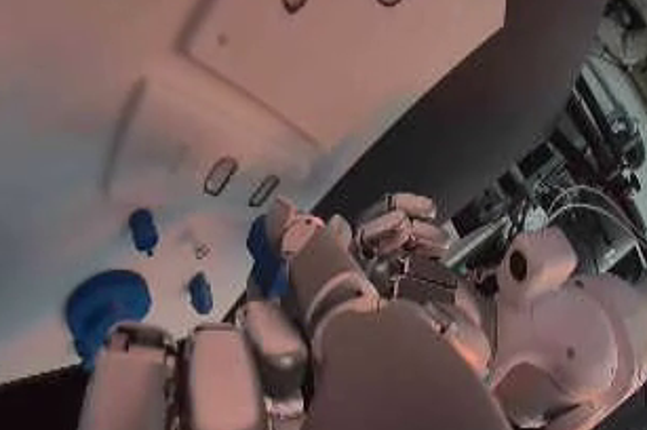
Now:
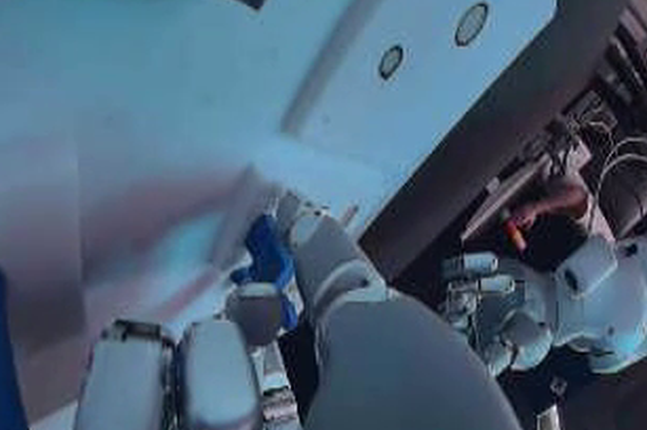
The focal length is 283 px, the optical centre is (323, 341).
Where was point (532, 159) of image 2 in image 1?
[491, 220]
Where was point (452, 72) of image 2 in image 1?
[376, 35]
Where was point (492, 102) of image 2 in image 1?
[436, 106]
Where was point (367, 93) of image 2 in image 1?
[270, 24]
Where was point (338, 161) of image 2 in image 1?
[244, 104]
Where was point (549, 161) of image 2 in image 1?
[508, 222]
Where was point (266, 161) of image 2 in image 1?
[162, 83]
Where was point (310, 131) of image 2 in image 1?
[204, 50]
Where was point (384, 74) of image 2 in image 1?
[289, 7]
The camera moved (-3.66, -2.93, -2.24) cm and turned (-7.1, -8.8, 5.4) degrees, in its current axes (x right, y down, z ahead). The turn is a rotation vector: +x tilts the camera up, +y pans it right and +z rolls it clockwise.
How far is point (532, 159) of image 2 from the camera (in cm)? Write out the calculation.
Match in image 1: (491, 220)
Lens distortion: too large to triangulate
Depth by eye: about 99.0 cm
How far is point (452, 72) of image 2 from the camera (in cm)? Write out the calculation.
Match in image 1: (376, 35)
Lens distortion: too large to triangulate
Depth by eye: about 11.5 cm
